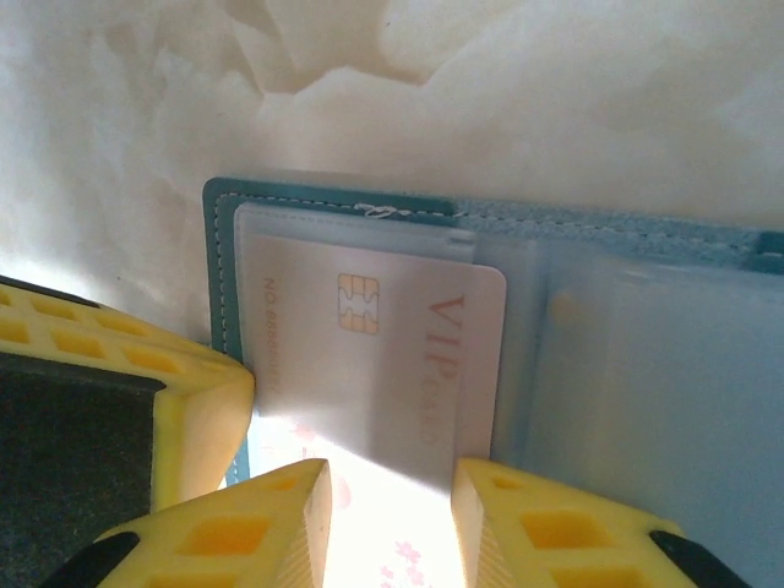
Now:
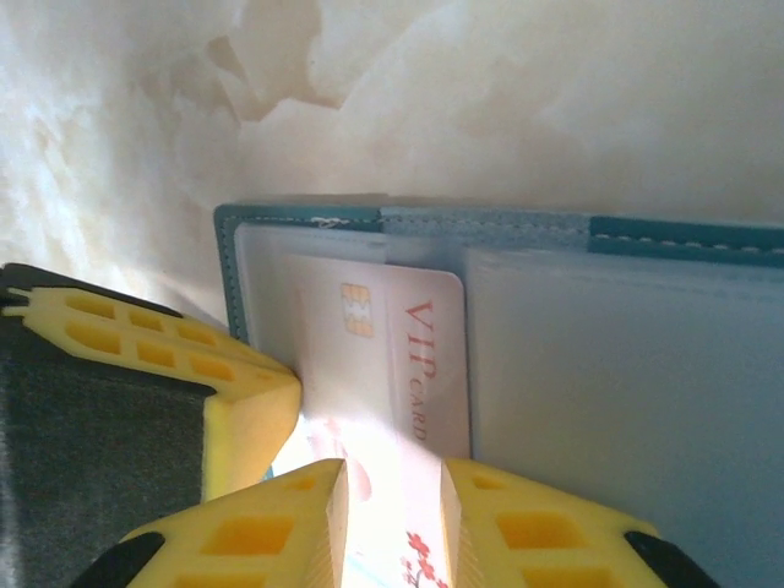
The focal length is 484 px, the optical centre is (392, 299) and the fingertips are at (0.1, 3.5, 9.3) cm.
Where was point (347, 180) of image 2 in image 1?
[421, 173]
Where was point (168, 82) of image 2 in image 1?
[150, 35]
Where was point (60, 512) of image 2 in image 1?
out of view
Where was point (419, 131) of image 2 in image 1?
[538, 120]
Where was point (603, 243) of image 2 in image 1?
[769, 261]
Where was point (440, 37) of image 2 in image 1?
[588, 6]
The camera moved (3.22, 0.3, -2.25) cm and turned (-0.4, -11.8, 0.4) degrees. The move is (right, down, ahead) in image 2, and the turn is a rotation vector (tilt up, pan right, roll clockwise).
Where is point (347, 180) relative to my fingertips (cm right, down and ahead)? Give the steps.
Match in image 1: (421, 173)
Lens distortion: small
Without the rotation = (421, 173) rotated by (0.4, 11.8, -0.4) degrees = (523, 164)
Disparity in x = 523 - 347 = 176 px
Pixels from centre = 523 - 392 = 131 px
Depth = (focal length * move right - pixels from centre * move ahead) / disparity = (484 * 3.22 - 131 * (-2.25)) / 176 = (1558.48 - (-294.75)) / 176 = 1853.23 / 176 = 10.5 cm
Right of the camera = (x - centre x) * depth / focal length = (347 - 392) * 10.5 / 484 = -1.0 cm
Down from the camera = (y - centre y) * depth / focal length = (180 - 299) * 10.5 / 484 = -2.6 cm
Offset = (right, down, depth) - fingertips = (-1.0, -2.6, 10.5) - (0.1, 3.5, 9.3) = (-1.1, -6.1, 1.2) cm
Would closing now pinch that exact spot? no
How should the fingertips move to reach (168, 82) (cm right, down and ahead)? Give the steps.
Match in image 1: (150, 35)
Lens distortion: small
Without the rotation = (150, 35) rotated by (0.4, 11.8, -0.4) degrees = (262, 52)
Disparity in x = 262 - 168 = 94 px
Pixels from centre = 262 - 392 = -130 px
Depth = (focal length * move right - pixels from centre * move ahead) / disparity = (484 * 3.22 - (-130) * (-2.25)) / 94 = (1558.48 - 292.5) / 94 = 1265.98 / 94 = 13.5 cm
Right of the camera = (x - centre x) * depth / focal length = (168 - 392) * 13.5 / 484 = -6.2 cm
Down from the camera = (y - centre y) * depth / focal length = (82 - 299) * 13.5 / 484 = -6.1 cm
Offset = (right, down, depth) - fingertips = (-6.2, -6.1, 13.5) - (0.1, 3.5, 9.3) = (-6.3, -9.6, 4.2) cm
Would closing now pinch that exact spot? no
